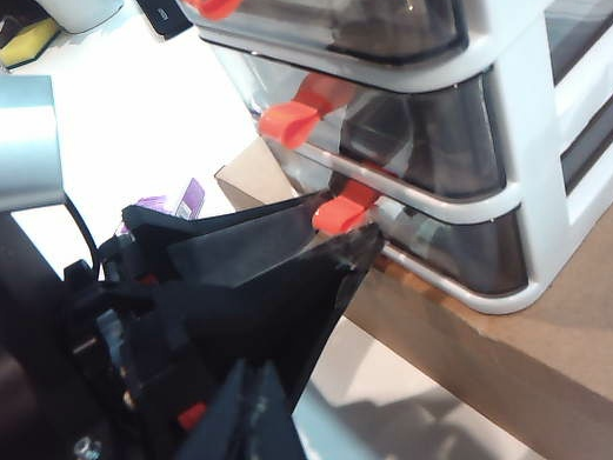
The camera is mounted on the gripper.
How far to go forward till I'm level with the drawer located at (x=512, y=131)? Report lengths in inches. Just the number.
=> 2.4
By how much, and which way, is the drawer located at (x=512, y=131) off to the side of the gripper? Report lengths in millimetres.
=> right 59
